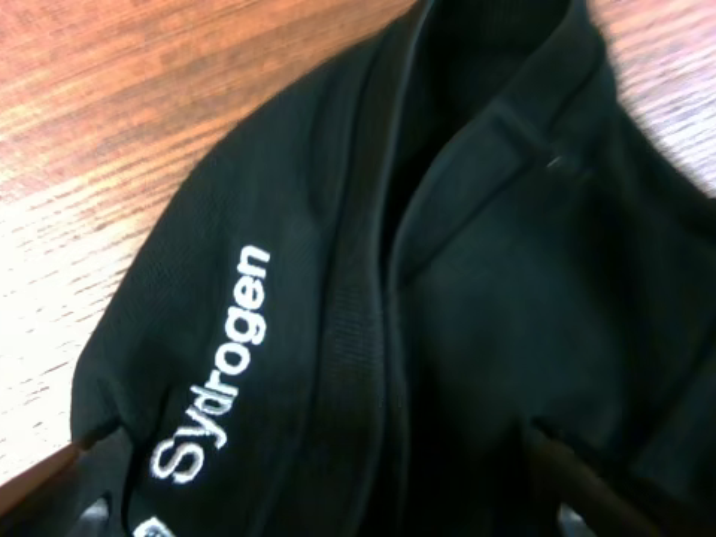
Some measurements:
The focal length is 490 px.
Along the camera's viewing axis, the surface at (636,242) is 110 mm out.
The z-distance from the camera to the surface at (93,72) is 105 mm.
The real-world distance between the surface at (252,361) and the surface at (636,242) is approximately 88 mm.
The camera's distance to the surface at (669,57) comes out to 115 mm.
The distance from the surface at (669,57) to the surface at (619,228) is 43 mm.
